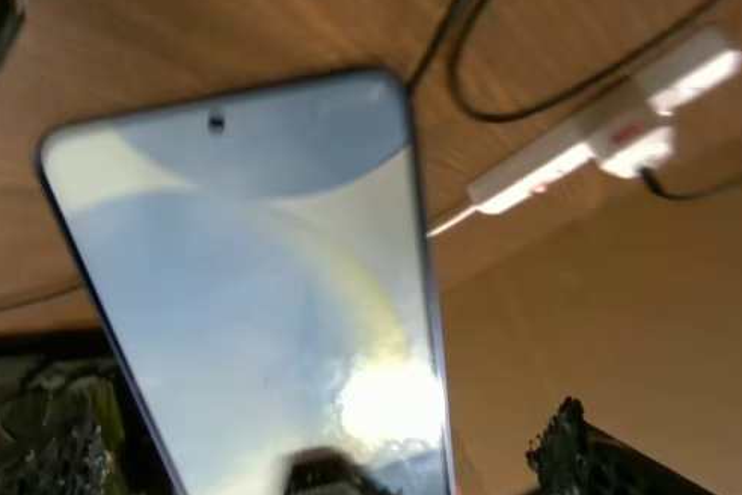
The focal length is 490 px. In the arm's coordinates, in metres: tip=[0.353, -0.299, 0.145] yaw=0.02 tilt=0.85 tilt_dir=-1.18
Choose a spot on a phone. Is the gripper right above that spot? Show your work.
Phone: pixel (234, 199)
Going straight down, the gripper lands at: (273, 296)
Offset right in the picture ≈ 0.000 m
Offset up in the picture ≈ 0.015 m
Picture right, in the arm's axes = (cos(yaw), sin(yaw)) = (cos(0.02), sin(0.02)) = (1.000, 0.020)
Picture up, in the arm's axes = (-sin(yaw), cos(yaw)) = (-0.020, 1.000)
Move = offset right × picture right + offset up × picture up = 0.000 × (1.000, 0.020) + 0.015 × (-0.020, 1.000) = (0.000, 0.015) m
New position = tip + move = (0.353, -0.299) + (0.000, 0.015) = (0.353, -0.284) m
Length of the move = √(0.000² + 0.015²) = 0.015 m
Lined up (within 0.02 m)? 0.015 < 0.02, so yes
